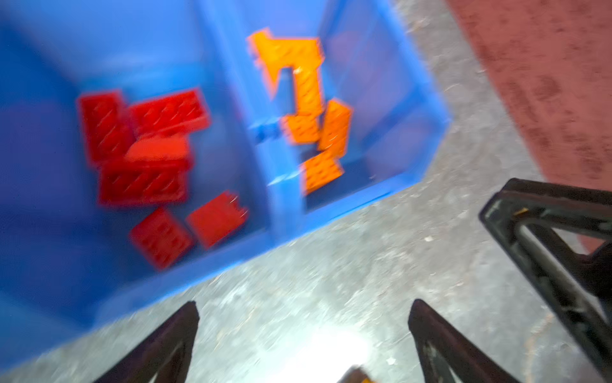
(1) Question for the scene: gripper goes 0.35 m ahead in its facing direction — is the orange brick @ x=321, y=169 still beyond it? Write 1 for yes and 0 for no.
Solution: 0
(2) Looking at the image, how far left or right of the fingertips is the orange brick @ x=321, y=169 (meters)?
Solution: 0.023 m to the right
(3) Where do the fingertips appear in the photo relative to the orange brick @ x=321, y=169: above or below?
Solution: below
